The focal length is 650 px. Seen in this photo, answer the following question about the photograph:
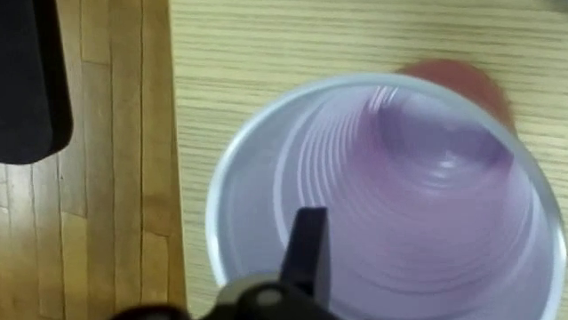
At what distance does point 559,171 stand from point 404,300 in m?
0.098

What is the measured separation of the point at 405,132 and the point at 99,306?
1295 mm

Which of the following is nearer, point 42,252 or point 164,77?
point 164,77

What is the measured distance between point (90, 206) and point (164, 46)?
15.24 inches

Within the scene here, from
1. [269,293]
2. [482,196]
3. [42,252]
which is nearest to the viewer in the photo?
[269,293]

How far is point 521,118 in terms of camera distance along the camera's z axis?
251 mm

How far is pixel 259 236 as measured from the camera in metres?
0.176

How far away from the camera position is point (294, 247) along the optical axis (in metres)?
0.137

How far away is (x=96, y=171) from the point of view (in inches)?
51.38

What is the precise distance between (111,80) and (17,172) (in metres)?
0.328

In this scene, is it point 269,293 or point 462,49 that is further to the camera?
point 462,49

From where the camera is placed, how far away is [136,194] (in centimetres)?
128.5

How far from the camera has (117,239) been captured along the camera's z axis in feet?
4.408

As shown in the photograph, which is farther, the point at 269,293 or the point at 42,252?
the point at 42,252

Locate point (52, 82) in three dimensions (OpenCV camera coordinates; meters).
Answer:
(-0.102, -0.035, 0.313)

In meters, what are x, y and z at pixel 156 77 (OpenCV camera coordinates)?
(-0.215, -0.142, 1.173)

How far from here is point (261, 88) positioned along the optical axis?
289mm

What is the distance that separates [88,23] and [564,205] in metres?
1.066

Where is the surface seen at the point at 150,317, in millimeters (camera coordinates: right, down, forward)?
(-21, 26, 111)

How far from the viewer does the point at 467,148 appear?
0.805 feet

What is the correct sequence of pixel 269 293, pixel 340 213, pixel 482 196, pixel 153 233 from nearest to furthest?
pixel 269 293, pixel 340 213, pixel 482 196, pixel 153 233

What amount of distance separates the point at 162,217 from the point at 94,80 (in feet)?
0.909

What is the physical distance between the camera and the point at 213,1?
0.283 metres
